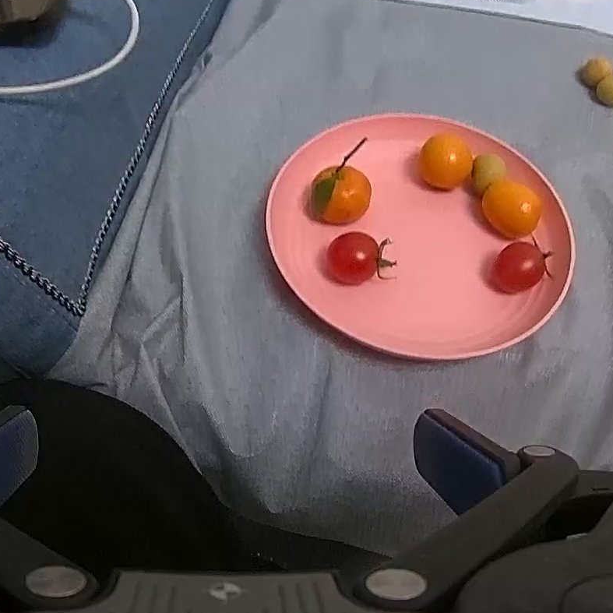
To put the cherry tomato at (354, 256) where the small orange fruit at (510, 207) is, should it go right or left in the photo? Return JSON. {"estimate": "right"}
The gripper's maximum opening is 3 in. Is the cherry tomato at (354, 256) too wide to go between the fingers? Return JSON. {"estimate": false}
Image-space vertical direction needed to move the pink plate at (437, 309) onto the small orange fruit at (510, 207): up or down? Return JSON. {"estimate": "up"}
